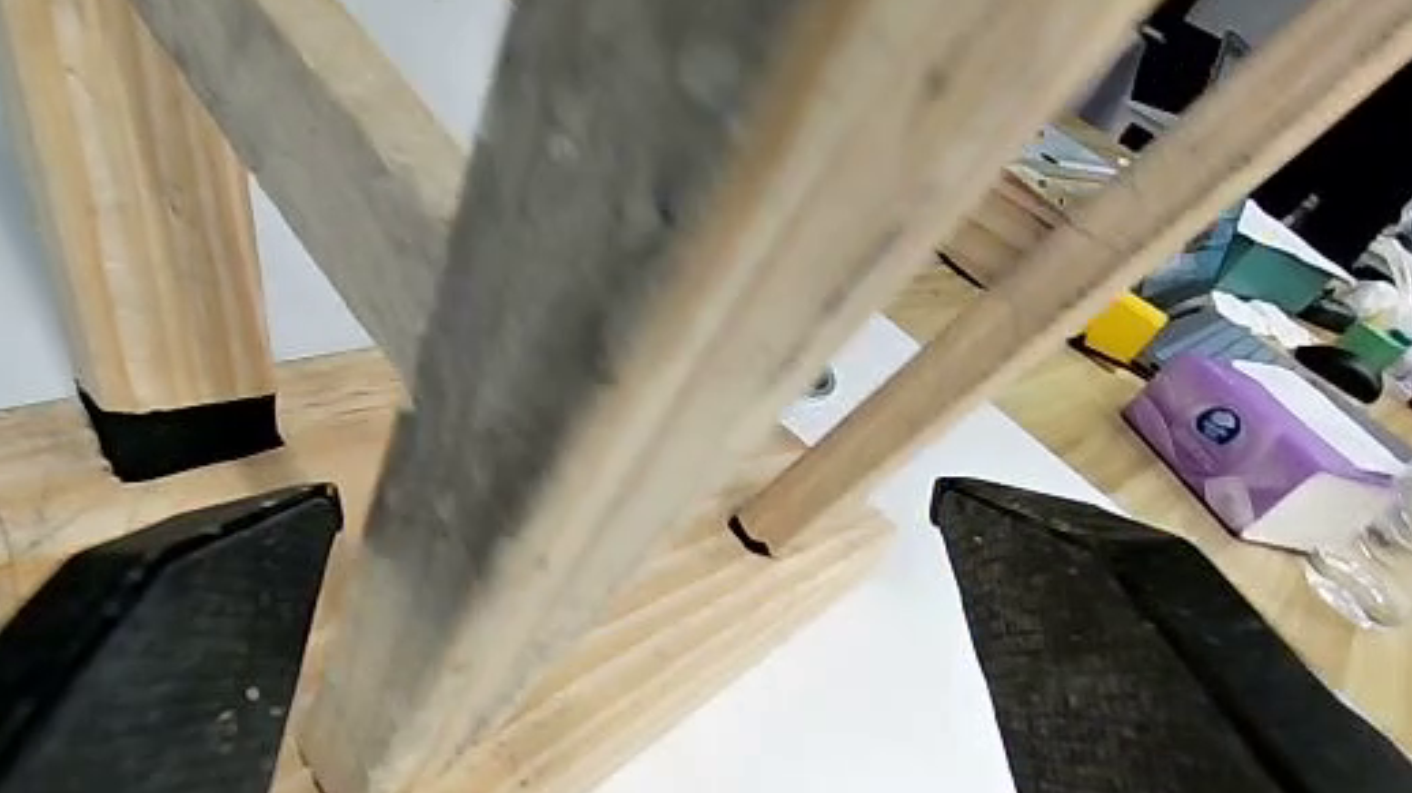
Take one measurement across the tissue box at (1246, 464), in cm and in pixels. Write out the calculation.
True size: about 10.1 cm
Opposite edges: (1208, 506), (1316, 390)
Size in pixels = sqrt((1316 - 1208)^2 + (506 - 390)^2) = 158 px
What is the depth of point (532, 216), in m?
0.063
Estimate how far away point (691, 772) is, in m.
0.209
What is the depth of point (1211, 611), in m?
0.063
